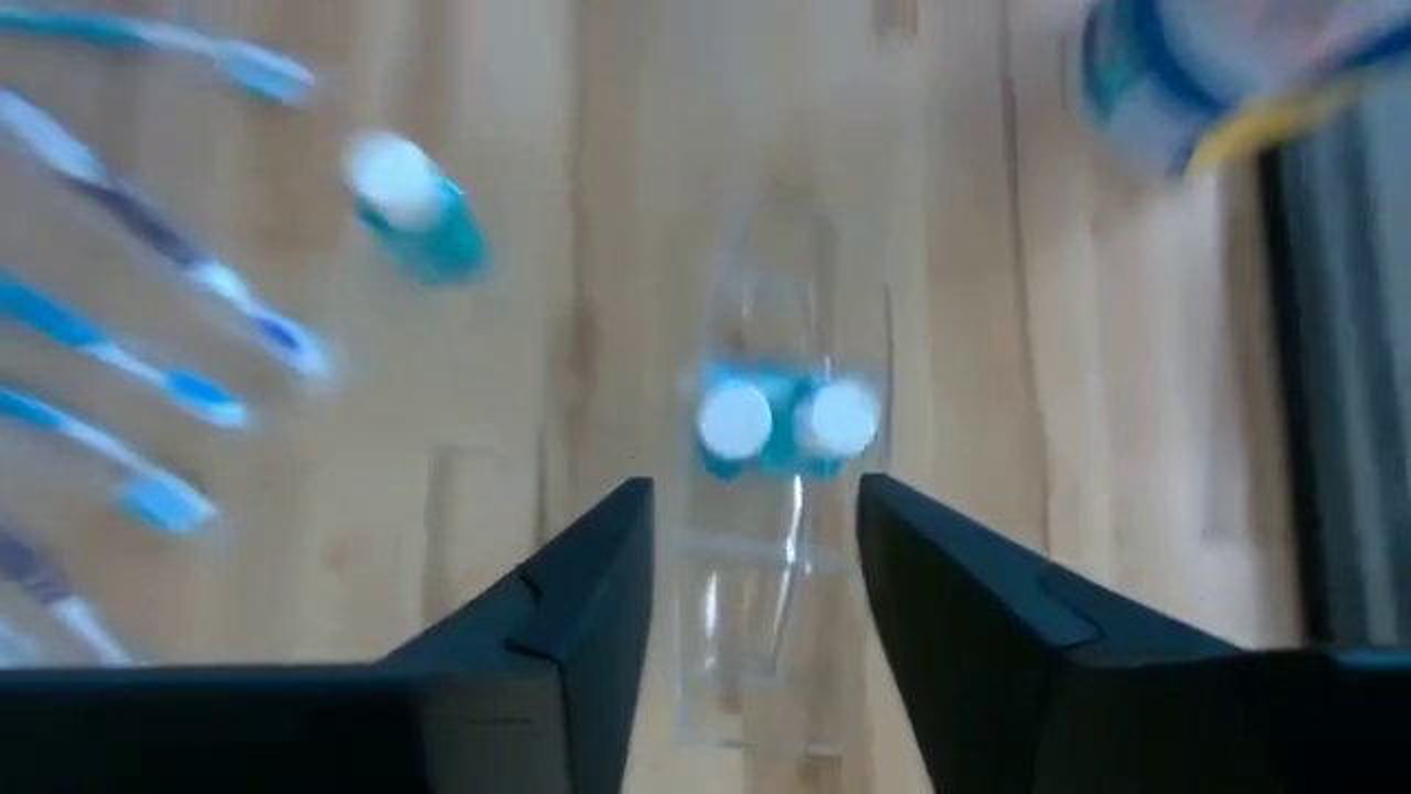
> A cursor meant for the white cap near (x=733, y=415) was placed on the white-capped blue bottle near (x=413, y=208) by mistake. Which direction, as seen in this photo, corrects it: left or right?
right
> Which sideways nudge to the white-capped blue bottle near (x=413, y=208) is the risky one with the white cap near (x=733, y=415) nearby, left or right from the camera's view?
right
